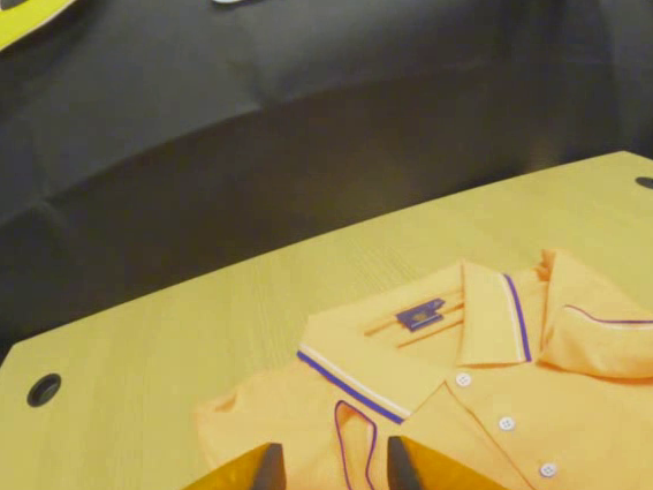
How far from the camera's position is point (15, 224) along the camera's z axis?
396 millimetres

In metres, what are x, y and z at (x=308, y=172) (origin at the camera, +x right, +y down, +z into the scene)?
(-0.023, -0.102, 0.448)

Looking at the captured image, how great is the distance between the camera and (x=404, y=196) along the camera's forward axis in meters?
0.48

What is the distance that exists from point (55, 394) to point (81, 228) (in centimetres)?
25.1

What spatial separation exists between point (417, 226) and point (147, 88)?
0.38m

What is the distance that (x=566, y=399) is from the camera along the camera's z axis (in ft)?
0.52

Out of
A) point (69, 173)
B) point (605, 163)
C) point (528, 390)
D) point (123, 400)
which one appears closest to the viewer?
point (528, 390)

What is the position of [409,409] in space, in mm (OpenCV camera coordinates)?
(48, 105, 187)

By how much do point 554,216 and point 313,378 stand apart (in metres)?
0.34

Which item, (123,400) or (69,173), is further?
(69,173)

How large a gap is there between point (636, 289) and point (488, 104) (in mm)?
357

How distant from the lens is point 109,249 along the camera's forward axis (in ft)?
1.45

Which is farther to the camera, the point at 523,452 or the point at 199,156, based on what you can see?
the point at 199,156

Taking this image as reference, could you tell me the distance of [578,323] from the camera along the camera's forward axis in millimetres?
187

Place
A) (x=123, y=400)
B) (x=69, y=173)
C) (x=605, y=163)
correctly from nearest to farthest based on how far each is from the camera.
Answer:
(x=123, y=400) → (x=69, y=173) → (x=605, y=163)

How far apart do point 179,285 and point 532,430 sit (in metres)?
0.41

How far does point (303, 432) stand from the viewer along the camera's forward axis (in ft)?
0.65

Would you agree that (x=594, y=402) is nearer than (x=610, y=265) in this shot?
Yes

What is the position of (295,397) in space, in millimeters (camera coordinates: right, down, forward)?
(-21, 115, 227)

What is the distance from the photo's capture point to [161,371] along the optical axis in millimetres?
289

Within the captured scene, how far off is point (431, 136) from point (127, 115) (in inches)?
15.39

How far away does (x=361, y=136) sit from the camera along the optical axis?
44.0 cm

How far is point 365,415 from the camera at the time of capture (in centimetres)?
19.3
